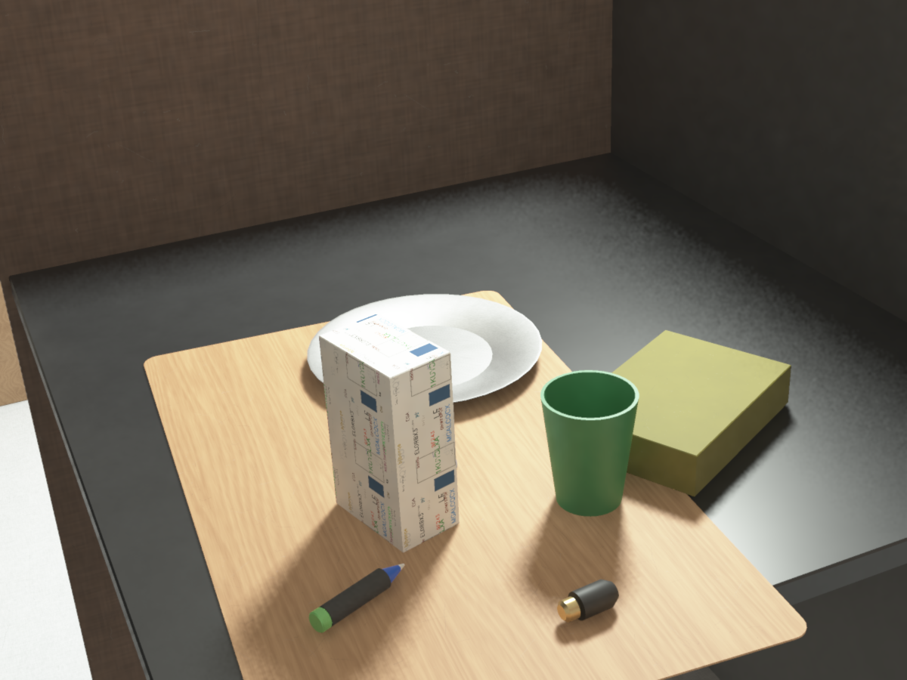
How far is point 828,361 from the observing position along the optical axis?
1340 millimetres

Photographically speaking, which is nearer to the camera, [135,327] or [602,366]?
[602,366]

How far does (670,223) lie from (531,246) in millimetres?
192

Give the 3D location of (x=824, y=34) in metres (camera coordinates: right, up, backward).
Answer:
(0.409, 0.337, -1.424)

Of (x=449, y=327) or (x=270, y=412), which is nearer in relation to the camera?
(x=270, y=412)

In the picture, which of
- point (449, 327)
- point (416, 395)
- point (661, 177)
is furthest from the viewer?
point (661, 177)

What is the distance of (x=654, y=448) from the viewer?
1140 mm

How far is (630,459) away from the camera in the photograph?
3.814ft

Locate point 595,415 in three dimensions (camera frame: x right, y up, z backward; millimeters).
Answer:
(126, -67, -1140)

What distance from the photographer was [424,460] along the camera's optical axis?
3.477ft

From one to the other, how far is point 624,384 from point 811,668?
0.823m

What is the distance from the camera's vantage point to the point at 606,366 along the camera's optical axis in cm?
135.3

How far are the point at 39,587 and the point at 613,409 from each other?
58.14 inches

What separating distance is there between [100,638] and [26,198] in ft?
2.268

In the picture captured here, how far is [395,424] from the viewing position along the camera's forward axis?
1024mm

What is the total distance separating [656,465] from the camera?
1.146 meters

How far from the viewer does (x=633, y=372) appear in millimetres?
1248
